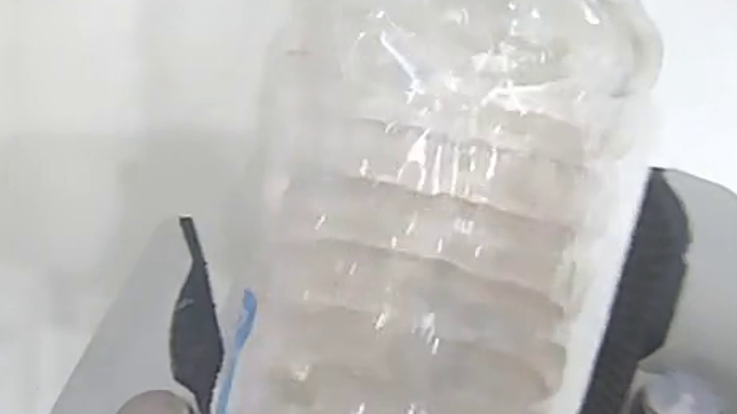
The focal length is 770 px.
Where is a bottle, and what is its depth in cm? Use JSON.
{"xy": [460, 76], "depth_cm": 9.6}
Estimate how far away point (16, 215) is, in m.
0.200
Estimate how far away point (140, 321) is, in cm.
10.1
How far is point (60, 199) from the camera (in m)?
0.198
